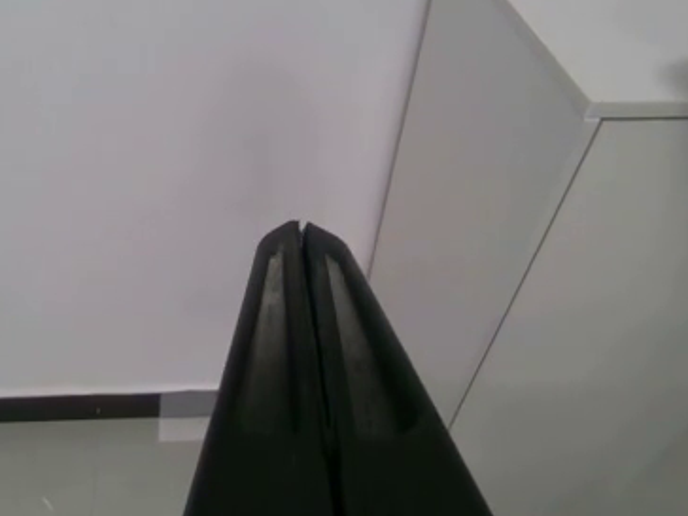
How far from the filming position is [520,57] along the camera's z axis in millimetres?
450

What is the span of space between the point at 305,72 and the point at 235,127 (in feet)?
0.323

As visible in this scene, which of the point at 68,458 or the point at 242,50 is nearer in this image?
the point at 242,50

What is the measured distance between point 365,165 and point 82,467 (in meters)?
0.706

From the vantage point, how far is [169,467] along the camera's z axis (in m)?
1.024

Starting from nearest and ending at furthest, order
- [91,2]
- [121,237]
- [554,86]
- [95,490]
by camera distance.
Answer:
[554,86], [91,2], [121,237], [95,490]

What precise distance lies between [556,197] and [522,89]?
85 mm

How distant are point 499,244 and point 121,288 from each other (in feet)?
1.804

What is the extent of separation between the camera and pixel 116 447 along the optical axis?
1030 mm

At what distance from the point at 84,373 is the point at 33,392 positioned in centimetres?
10.5

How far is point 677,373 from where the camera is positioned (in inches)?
24.16

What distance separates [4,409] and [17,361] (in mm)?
133

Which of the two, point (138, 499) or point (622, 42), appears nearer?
point (622, 42)

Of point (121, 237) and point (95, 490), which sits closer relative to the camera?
point (121, 237)

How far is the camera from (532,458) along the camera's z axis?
2.337 feet

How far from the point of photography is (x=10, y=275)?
782 millimetres

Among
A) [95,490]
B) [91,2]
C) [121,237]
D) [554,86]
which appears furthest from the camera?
[95,490]

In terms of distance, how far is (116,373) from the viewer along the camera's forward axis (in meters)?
0.982

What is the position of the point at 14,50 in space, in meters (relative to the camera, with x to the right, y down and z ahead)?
(-0.324, -0.206, 0.572)

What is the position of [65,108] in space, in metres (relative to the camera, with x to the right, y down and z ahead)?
(-0.297, -0.160, 0.627)

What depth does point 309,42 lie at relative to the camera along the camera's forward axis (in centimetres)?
63.0

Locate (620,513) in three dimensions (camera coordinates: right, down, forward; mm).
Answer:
(396, 371, 957)

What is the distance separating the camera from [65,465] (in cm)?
99.4
